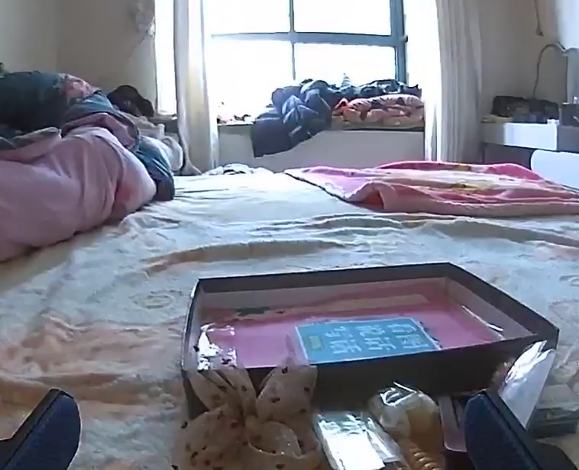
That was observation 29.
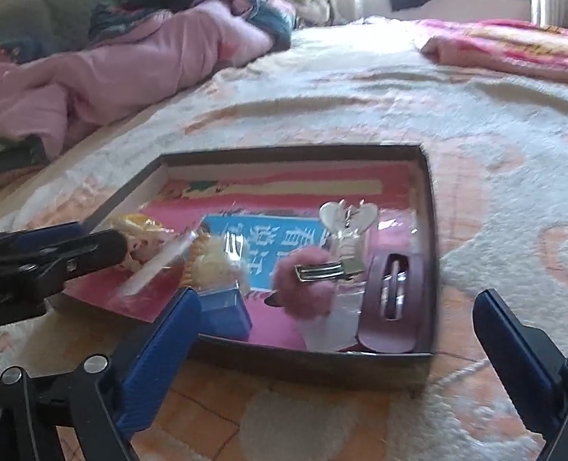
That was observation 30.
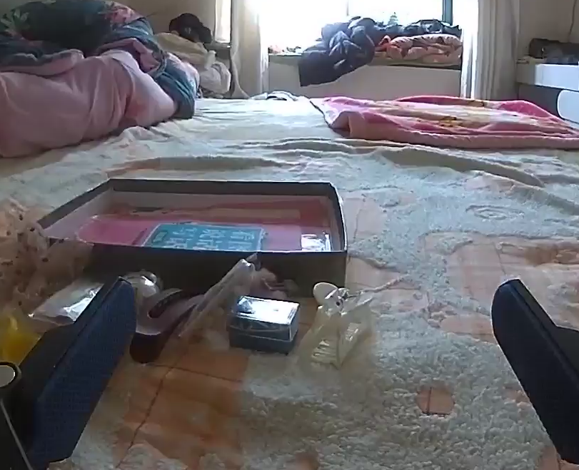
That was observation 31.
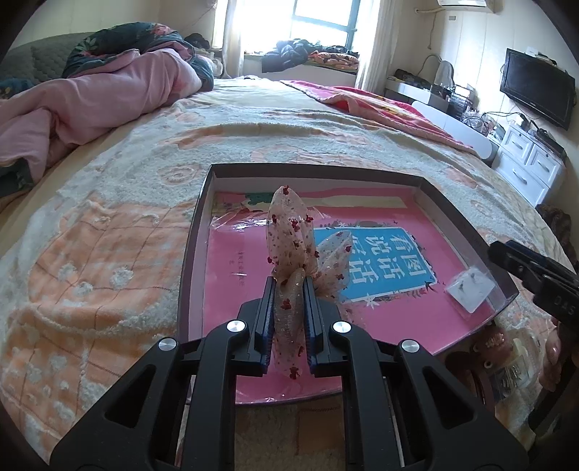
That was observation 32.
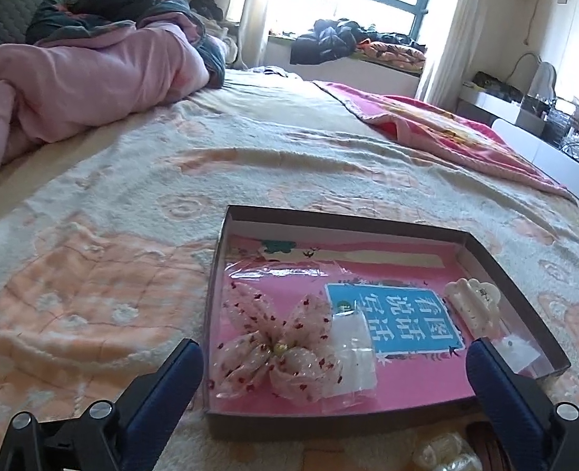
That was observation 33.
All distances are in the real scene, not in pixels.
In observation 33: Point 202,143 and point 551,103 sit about 2591 mm from each other.
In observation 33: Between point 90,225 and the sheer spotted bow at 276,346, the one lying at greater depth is point 90,225.
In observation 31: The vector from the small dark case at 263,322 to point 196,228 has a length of 242 mm.
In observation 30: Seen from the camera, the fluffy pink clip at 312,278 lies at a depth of 174 mm.
